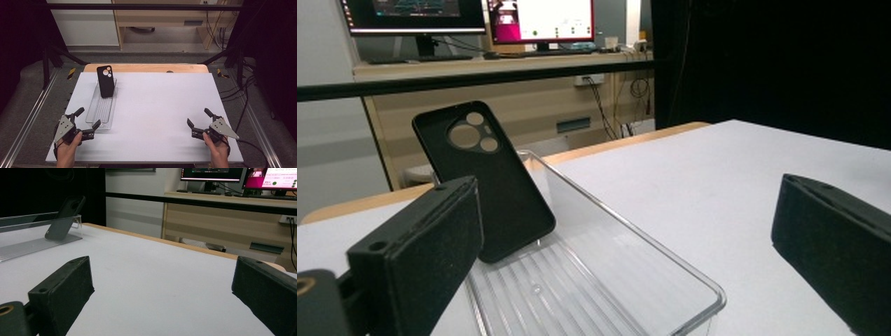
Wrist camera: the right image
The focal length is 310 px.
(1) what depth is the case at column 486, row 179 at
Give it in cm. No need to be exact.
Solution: 30 centimetres
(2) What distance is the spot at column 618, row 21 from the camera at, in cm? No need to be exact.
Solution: 327 centimetres
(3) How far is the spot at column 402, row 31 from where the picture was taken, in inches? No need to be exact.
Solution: 58 inches
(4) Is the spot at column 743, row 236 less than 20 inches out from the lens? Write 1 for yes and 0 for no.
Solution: 1
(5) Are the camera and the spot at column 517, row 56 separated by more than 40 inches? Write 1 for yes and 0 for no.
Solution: 1
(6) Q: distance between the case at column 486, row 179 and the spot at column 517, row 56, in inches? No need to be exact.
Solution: 56 inches
